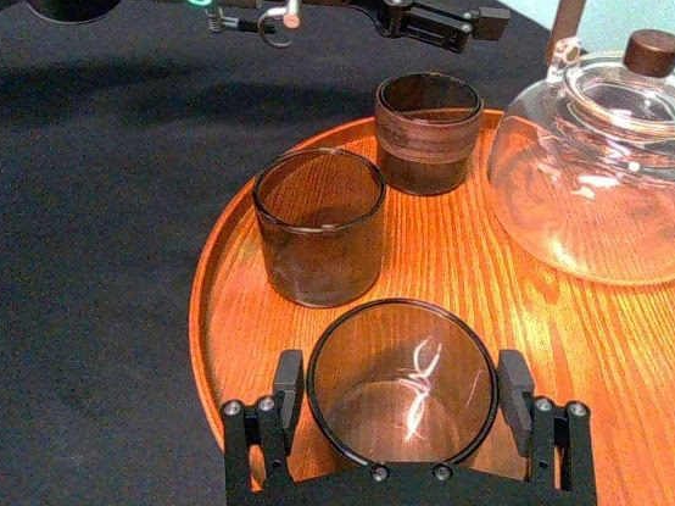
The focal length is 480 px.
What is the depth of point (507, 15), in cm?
29.0
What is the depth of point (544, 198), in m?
0.265
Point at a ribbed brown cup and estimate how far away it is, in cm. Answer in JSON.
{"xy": [431, 151], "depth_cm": 30.7}
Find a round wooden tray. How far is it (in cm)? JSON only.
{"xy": [669, 360], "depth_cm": 24.1}
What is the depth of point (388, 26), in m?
0.294
